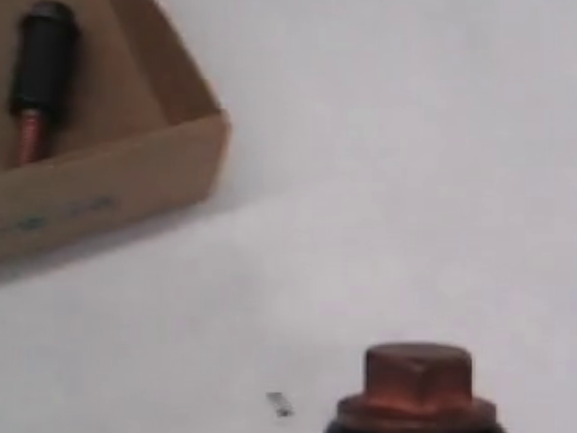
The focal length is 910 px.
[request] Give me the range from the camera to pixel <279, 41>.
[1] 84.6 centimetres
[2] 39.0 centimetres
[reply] 2
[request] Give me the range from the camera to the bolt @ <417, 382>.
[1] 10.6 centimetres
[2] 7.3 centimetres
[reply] 1
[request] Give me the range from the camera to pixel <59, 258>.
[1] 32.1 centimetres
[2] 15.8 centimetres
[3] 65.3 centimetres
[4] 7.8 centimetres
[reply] 1
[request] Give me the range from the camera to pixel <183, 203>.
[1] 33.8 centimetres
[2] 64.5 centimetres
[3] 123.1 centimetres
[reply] 1
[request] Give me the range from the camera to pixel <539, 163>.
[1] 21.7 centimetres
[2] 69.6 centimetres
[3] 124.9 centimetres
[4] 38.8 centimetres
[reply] 4
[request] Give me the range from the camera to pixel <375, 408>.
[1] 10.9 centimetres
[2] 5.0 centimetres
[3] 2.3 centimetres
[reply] 1
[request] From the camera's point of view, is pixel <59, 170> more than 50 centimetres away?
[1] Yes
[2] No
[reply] 2
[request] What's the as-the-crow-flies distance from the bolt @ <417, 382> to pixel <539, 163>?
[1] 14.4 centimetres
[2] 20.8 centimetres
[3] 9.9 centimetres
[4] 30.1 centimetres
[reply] 4
